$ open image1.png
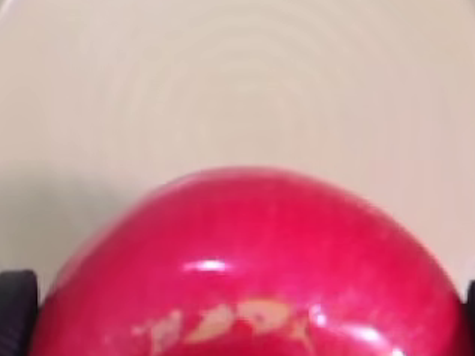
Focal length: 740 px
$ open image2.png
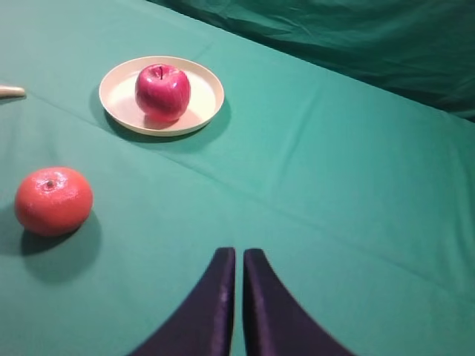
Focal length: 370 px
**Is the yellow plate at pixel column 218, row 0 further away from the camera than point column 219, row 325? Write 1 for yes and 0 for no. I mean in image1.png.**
1

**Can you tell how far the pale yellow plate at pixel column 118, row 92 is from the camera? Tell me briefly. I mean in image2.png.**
Around 562 millimeters.

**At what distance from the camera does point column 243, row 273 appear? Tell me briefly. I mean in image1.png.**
Depth: 94 millimeters.

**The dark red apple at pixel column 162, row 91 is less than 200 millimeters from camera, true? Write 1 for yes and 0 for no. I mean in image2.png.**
0

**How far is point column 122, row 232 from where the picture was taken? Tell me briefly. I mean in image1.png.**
About 102 millimeters.

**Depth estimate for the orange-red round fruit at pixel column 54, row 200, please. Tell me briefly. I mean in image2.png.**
369 millimeters from the camera.

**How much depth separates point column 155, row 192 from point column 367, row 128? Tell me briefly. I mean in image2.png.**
135 millimeters more distance.

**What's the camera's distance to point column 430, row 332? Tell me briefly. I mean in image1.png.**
Somewhere near 98 millimeters.

